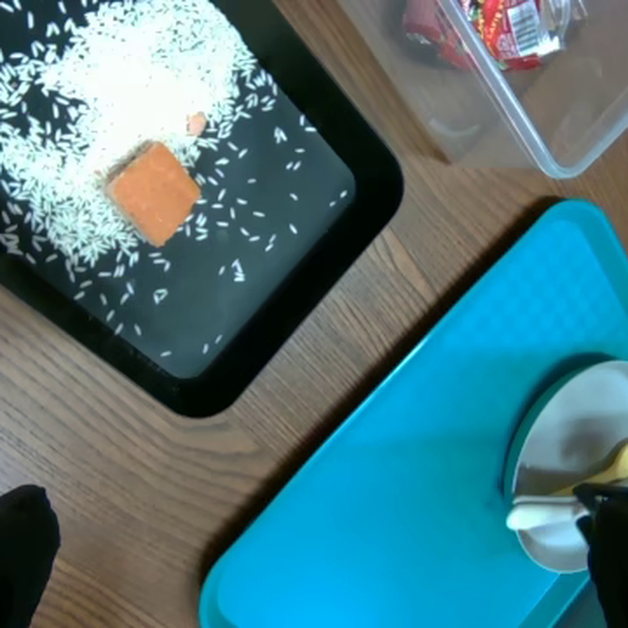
Horizontally, the black tray near (196, 381) is offset from the gripper to the left.
From the end effector fingertips to the teal tray near (379, 548) it is 35.1 centimetres.
Projected onto the approach axis, the distance from the fingertips to the black tray near (196, 381) comes to 21.3 centimetres.
